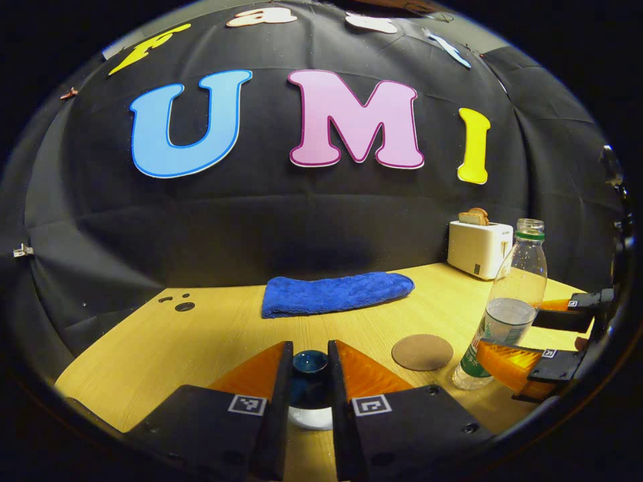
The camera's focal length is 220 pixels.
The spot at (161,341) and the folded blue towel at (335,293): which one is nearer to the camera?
The spot at (161,341) is the nearer one.
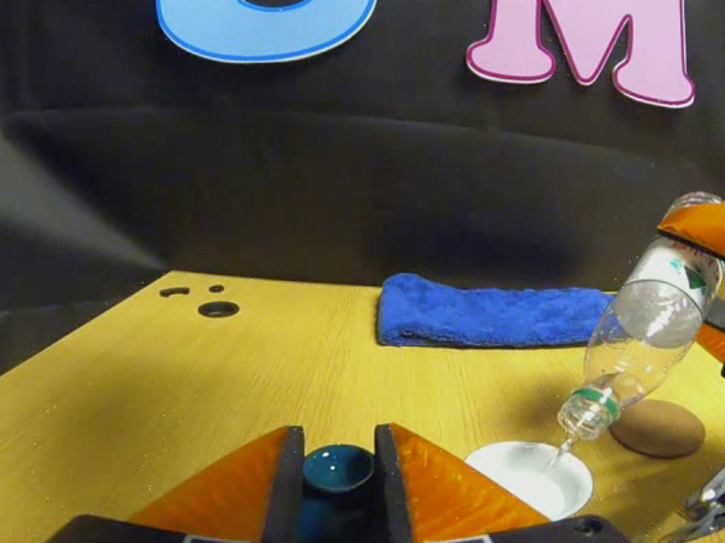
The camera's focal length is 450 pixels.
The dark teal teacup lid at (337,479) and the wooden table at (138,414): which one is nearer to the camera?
The dark teal teacup lid is the nearer one.
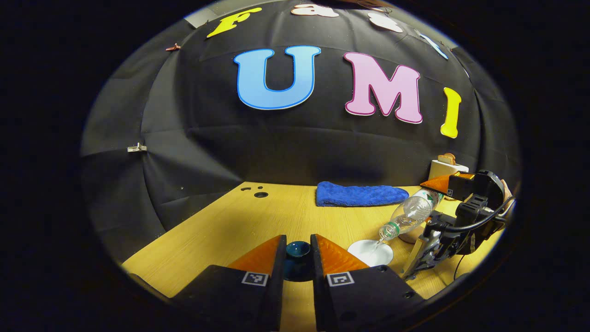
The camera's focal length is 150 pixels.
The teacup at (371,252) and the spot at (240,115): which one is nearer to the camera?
The teacup at (371,252) is the nearer one.
